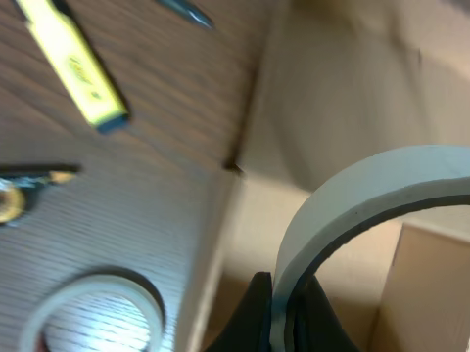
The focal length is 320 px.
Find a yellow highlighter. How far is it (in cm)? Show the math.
Location: (51, 25)
Opposite edges: (56, 70), (90, 50)
Apparent span = √((90 − 56)² + (70 − 50)²) = 39 px
True span ≈ 2.7 cm
Distance = focal length × true span ÷ apparent span = 320 × 2.7 ÷ 39 = 22.2 cm
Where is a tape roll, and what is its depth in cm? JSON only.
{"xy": [412, 179], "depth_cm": 6.8}
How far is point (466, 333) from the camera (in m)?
0.222
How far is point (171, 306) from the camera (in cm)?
25.8
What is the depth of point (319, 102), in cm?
19.4
